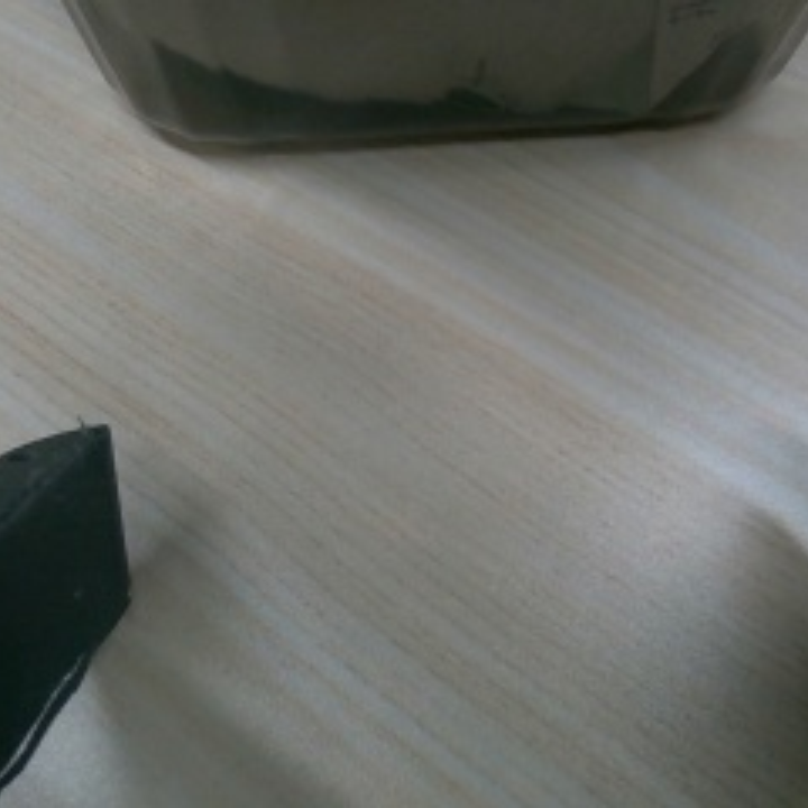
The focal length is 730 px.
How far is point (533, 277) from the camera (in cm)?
11.9
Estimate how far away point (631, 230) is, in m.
0.123
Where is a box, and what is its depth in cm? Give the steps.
Position in the image: (439, 65)
Endpoints: (106, 74), (776, 74)
Size in the image = 776 - 106 = 670 px
True size ≈ 11.3 cm
Depth = focal length · true size / size in the image = 730 · 11.3 / 670 = 12.3 cm
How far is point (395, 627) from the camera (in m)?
0.094
